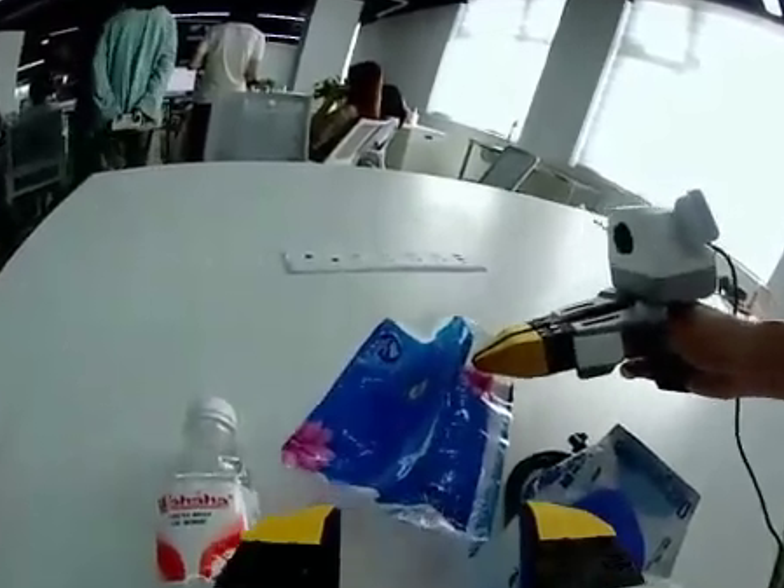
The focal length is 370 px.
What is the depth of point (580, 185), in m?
2.18
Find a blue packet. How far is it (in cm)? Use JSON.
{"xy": [411, 426], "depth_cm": 19.4}
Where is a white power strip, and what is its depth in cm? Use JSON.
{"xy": [299, 260], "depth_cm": 41.5}
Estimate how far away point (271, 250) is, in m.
0.42
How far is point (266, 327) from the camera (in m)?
0.31
